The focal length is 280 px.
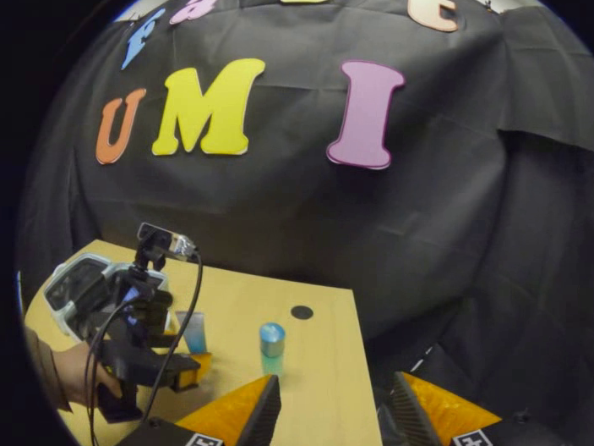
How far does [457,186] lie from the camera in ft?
2.386

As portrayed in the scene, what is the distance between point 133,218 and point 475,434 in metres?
1.007

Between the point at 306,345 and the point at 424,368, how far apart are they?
2.267 feet

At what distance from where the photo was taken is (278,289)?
2.526 feet

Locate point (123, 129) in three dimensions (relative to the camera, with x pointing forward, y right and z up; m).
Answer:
(0.767, -0.596, 0.403)

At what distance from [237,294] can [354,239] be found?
14.56 inches

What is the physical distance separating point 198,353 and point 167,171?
61.2 centimetres

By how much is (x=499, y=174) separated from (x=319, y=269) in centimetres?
67.1

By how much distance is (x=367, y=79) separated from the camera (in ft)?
2.080

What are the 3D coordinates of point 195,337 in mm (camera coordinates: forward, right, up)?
(410, -178, -206)

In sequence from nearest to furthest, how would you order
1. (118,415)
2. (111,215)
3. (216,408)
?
1. (216,408)
2. (118,415)
3. (111,215)

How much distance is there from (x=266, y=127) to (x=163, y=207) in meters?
0.416

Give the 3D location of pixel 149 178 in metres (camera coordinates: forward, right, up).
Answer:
(0.798, -0.474, 0.184)

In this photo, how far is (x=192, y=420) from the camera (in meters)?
0.078

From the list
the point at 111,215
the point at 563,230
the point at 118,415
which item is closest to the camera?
the point at 118,415

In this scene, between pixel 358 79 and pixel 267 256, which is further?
pixel 267 256

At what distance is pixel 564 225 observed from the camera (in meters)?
0.483

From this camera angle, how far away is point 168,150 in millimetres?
762

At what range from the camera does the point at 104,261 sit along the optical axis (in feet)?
2.358

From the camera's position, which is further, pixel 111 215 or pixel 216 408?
pixel 111 215

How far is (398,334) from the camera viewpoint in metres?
0.858

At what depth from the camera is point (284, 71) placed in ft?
2.159

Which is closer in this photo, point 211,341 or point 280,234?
point 211,341
